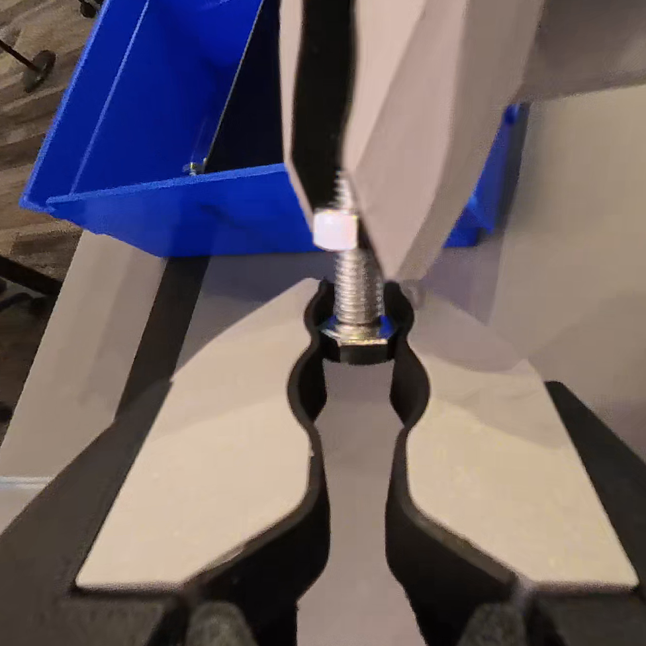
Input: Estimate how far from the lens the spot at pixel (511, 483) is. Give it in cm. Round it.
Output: Depth: 7 centimetres.
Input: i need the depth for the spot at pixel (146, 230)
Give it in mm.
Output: Roughly 366 millimetres.
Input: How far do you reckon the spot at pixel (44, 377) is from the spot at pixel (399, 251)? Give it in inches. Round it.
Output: 18 inches or so.
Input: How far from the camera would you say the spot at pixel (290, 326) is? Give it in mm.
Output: 108 millimetres from the camera.
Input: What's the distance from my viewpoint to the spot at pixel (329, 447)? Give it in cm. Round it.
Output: 29 centimetres or so.
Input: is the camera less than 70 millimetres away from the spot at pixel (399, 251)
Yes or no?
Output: no
